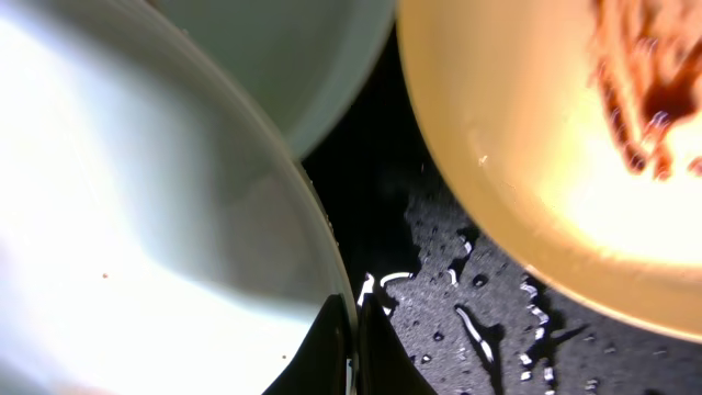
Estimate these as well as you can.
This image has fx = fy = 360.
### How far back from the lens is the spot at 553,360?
130 millimeters

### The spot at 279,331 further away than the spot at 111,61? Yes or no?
yes

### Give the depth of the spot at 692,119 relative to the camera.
98 millimeters

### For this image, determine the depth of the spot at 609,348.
127 millimeters

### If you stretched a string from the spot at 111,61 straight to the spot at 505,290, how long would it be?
139 millimeters

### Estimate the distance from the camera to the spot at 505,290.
126 millimeters

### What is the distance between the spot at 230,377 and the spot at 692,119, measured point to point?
162 millimeters

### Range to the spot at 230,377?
122 millimeters

